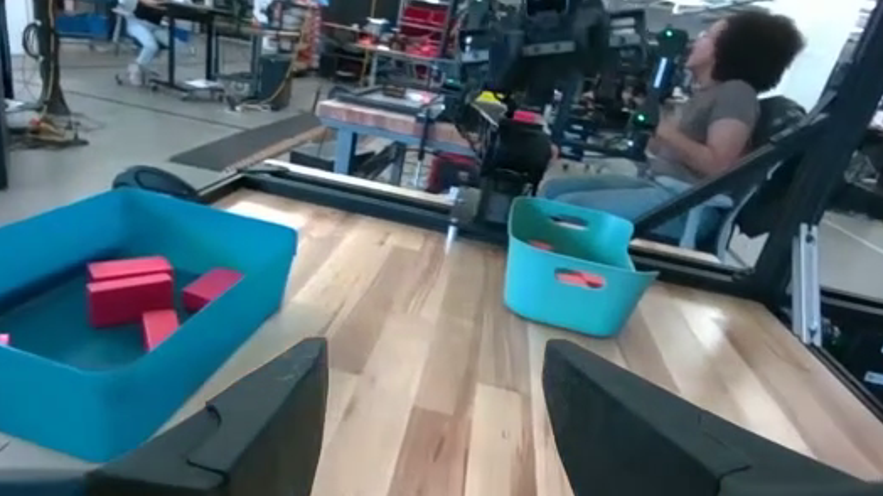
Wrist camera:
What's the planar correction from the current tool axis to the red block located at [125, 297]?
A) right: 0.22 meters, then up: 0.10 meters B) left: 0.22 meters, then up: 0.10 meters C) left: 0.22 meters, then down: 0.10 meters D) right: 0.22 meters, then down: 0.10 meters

C) left: 0.22 meters, then down: 0.10 meters

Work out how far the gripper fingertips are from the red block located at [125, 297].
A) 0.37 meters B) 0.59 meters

A) 0.37 meters

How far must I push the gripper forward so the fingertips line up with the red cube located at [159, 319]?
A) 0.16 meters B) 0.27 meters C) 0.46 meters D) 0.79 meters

B) 0.27 meters

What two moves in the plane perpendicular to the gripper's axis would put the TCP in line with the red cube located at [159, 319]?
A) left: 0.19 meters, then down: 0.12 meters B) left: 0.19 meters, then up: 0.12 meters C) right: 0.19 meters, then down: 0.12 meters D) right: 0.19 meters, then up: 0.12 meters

A) left: 0.19 meters, then down: 0.12 meters

